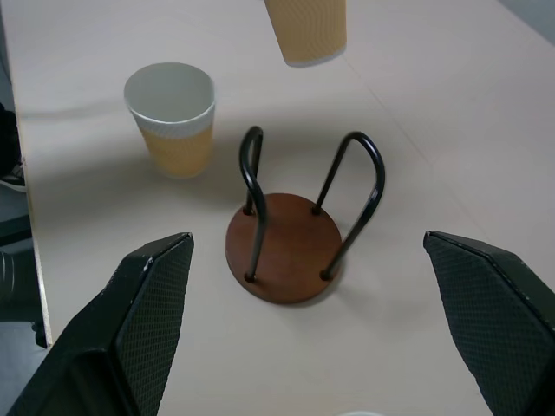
the tan paper cup located at [170, 100] est. width - 6.0 centimeters
longest side of the tan paper cup located at [170, 100] - 10.0 centimeters
